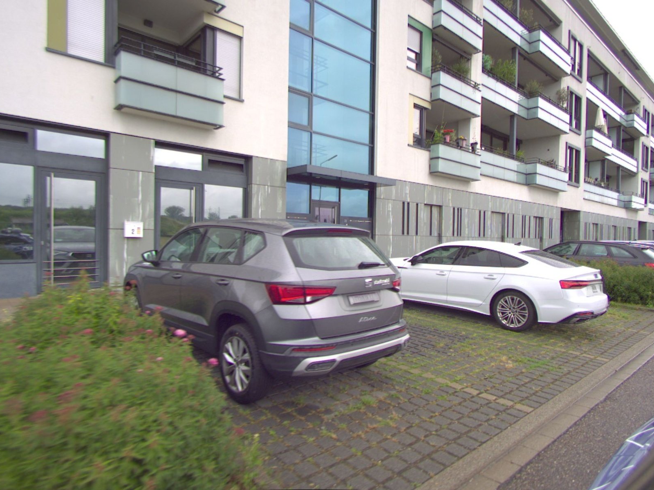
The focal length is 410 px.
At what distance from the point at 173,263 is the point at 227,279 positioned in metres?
1.35

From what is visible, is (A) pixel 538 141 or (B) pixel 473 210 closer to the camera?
(B) pixel 473 210

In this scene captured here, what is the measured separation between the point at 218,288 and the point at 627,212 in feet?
143

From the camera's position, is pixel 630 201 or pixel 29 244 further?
pixel 630 201

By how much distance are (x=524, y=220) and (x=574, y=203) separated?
25.8 feet

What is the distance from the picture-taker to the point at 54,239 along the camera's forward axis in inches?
315

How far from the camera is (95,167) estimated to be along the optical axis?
27.6 feet

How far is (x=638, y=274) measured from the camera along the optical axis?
982 cm

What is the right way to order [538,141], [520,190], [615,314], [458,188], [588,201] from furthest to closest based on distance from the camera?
1. [588,201]
2. [538,141]
3. [520,190]
4. [458,188]
5. [615,314]

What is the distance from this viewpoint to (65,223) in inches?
320

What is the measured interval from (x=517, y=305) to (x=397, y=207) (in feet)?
28.5

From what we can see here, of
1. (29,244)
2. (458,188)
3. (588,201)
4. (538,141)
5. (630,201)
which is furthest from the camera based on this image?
(630,201)

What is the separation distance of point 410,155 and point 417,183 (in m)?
1.07

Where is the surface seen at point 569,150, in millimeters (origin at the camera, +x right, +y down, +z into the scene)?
(15723, -5913, 26859)

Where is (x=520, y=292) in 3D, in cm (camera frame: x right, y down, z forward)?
(311, 74, 664)

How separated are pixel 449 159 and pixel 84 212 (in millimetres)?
13185

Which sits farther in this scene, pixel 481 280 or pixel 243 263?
pixel 481 280

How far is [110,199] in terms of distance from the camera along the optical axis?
8.49m

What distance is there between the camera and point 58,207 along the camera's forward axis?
804cm

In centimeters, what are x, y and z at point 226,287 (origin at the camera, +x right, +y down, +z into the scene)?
(-93, 38, 374)

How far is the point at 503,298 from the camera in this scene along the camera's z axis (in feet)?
22.6

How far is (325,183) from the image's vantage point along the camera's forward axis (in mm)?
12811

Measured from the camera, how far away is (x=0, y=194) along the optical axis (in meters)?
7.39
